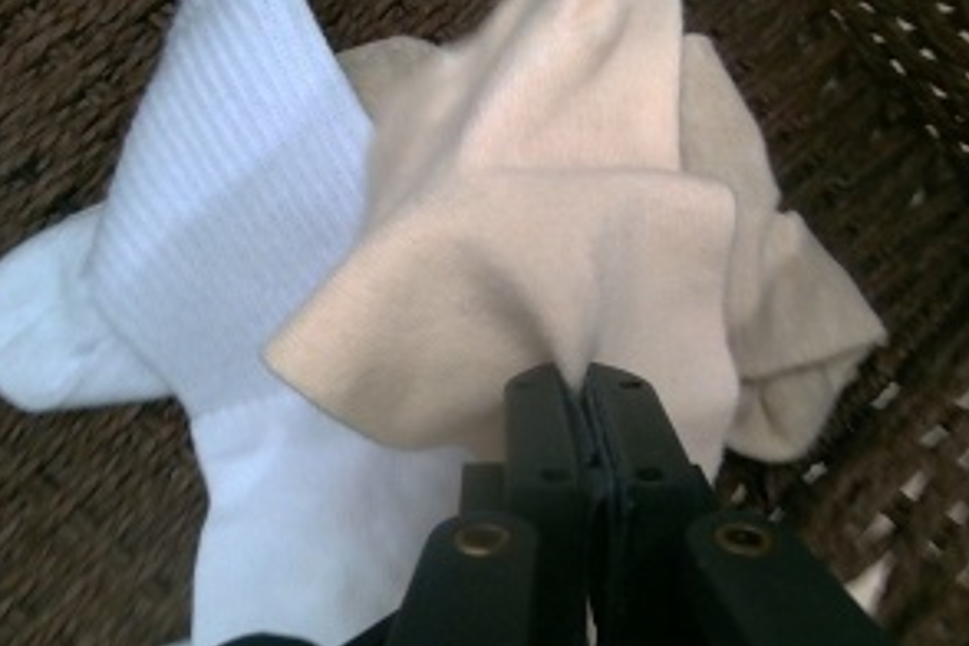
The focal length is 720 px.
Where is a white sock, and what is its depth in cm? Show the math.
Location: (34, 341)
Endpoints: (17, 248), (75, 406)
Size in the image = √((75 - 17)² + (406 - 248)²) = 168 px
Actual size ≈ 3.7 cm
Depth = focal length × actual size / size in the image = 720 × 3.7 / 168 = 15.9 cm
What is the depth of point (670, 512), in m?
0.079
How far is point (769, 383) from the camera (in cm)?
18.4
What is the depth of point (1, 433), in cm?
16.7
